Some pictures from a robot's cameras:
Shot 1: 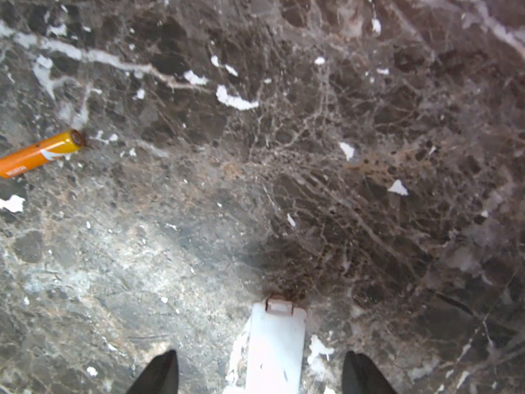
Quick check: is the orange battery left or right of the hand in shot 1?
left
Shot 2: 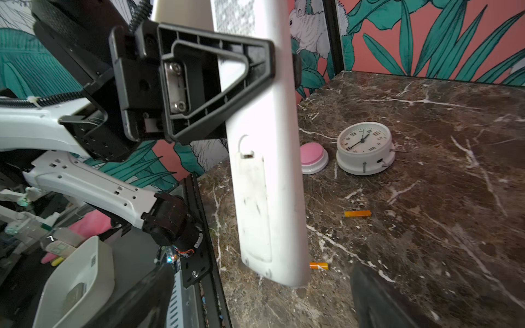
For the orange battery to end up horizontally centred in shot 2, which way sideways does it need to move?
left
